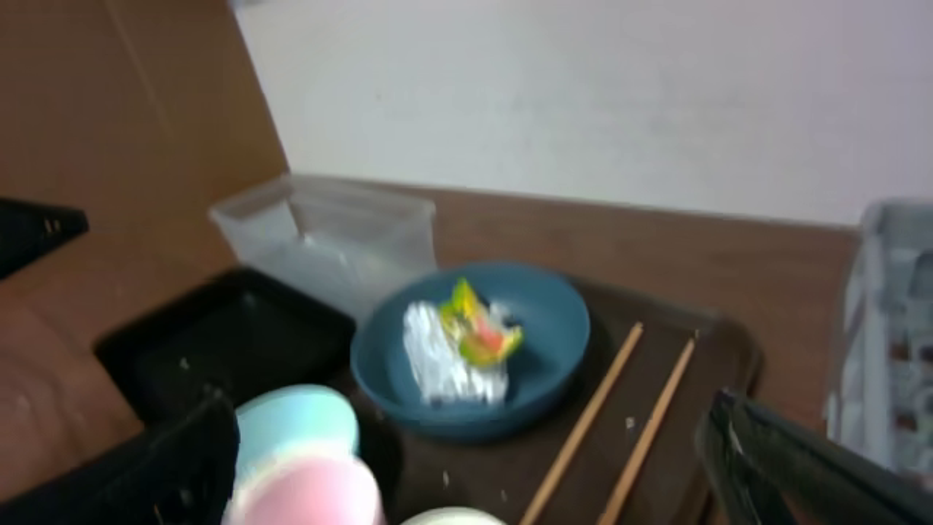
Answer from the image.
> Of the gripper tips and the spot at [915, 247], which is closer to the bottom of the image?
the gripper tips
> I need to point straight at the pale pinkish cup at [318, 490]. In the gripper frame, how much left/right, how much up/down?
3.1 inches left, 5.8 inches down
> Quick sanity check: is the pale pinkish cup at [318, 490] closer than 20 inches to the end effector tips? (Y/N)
Y
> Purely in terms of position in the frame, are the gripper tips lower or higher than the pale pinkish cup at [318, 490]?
higher
